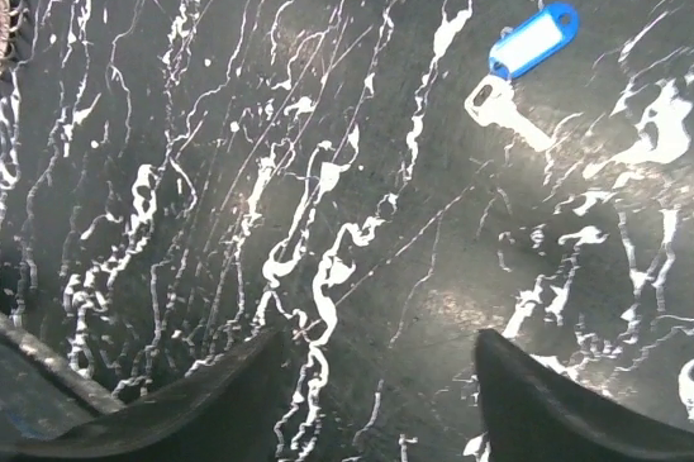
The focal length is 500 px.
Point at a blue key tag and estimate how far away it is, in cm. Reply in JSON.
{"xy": [524, 47], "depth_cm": 26.1}
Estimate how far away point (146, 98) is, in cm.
36.4
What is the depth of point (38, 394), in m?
0.466
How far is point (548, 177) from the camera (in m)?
0.269
